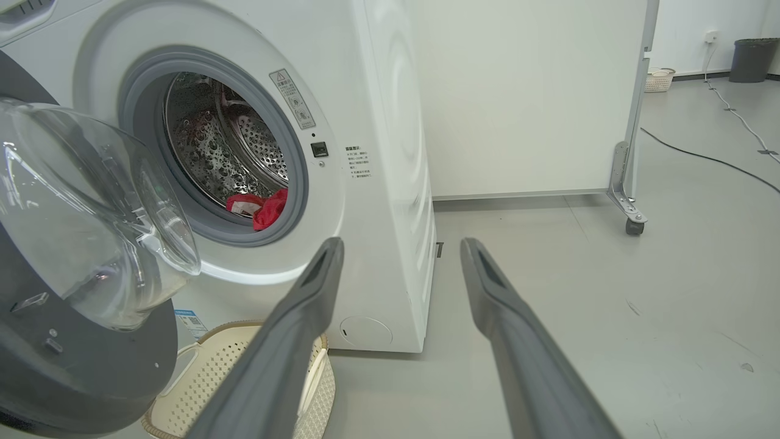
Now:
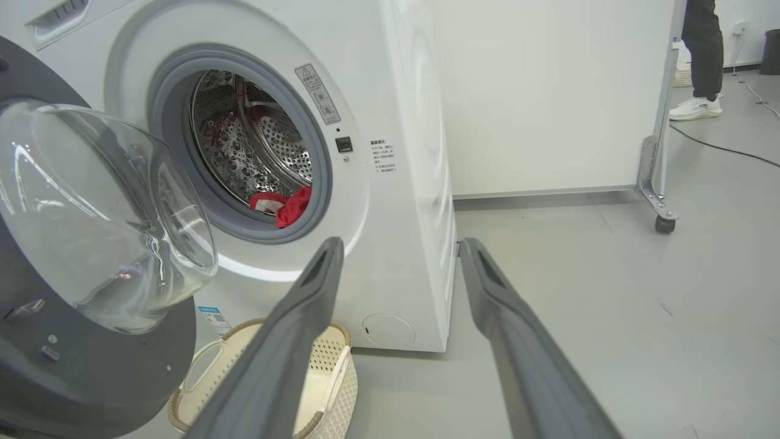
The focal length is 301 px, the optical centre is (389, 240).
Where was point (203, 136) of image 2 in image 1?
[178, 135]
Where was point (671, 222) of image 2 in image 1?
[641, 224]
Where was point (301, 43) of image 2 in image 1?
[275, 48]
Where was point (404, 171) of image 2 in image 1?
[379, 176]
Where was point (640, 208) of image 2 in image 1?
[612, 211]
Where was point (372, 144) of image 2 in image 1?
[346, 150]
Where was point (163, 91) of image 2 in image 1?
[134, 91]
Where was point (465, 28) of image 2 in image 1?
[445, 33]
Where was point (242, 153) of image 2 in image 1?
[219, 153]
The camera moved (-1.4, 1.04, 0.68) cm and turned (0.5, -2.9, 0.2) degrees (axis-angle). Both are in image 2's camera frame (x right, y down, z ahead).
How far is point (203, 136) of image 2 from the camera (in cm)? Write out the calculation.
Match in image 1: (178, 135)
Lens distortion: small
With the camera's turn undone = (178, 135) rotated by (-0.5, 2.9, -0.2) degrees = (200, 142)
Disparity in y = 142 - 136 = 6 px, too small to triangulate
Depth by eye ≈ 59.2 cm
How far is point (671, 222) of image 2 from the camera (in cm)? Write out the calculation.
Match in image 1: (641, 224)
Lens distortion: too large to triangulate
Depth by eye ≈ 80.0 cm
